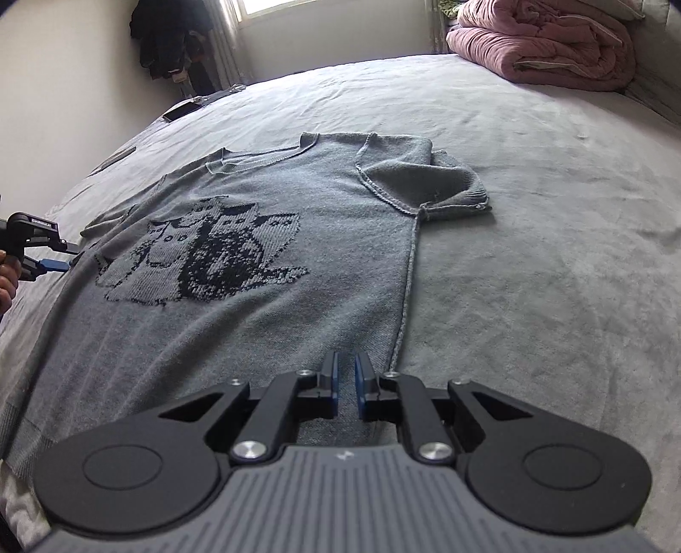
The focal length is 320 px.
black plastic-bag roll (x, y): not in view
bed position in the image: (532, 263)
the spot at pixel (361, 278) distance from lens: 22.3 centimeters
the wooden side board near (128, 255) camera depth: wooden side board not visible
